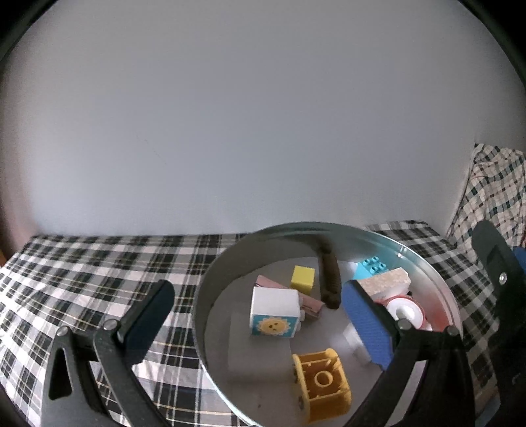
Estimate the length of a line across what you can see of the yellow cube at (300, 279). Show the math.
Physical size ≈ 2.6 cm
Endpoints: (291, 277), (314, 282)
Size in pixels = √((314 - 291)² + (282 - 277)²) = 24 px
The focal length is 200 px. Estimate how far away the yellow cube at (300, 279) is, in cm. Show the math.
Depth = focal length × physical size / size in pixels = 200 × 2.6 / 24 = 21.7 cm
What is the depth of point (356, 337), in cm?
15.1
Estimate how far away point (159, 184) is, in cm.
32.4
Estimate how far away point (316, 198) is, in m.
0.36
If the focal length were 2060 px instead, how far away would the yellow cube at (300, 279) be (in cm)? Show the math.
Depth = focal length × physical size / size in pixels = 2060 × 2.6 / 24 = 223.2 cm
